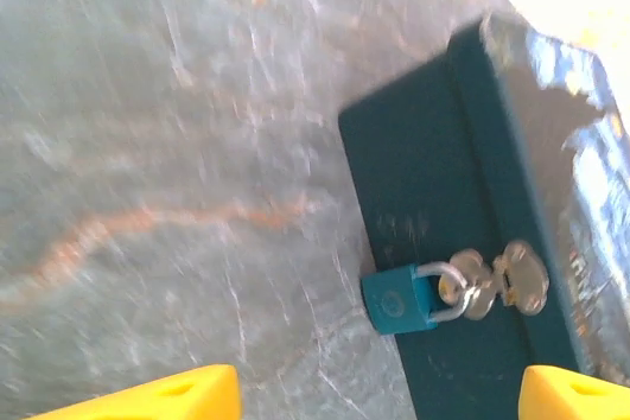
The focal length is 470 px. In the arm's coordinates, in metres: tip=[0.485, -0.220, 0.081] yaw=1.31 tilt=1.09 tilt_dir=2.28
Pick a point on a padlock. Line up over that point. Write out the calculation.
Padlock: pixel (398, 297)
Where the gripper would land: (220, 390)
Error right in the image ≈ 0.056 m
Error up in the image ≈ 0.033 m
Image right, in the arm's axes = (cos(yaw), sin(yaw)) = (cos(1.31), sin(1.31)) = (0.258, 0.966)
Image up, in the arm's axes = (-sin(yaw), cos(yaw)) = (-0.966, 0.258)
Move = error right · image right + error up · image up = 0.056 · (0.258, 0.966) + 0.033 · (-0.966, 0.258) = (-0.017, 0.063) m
New position = tip + move = (0.485, -0.220) + (-0.017, 0.063) = (0.468, -0.157) m
Distance to move = √((-0.017)² + 0.063²) = 0.065 m
Already lined up (within 0.02 m)? 0.065 ≥ 0.02, so no
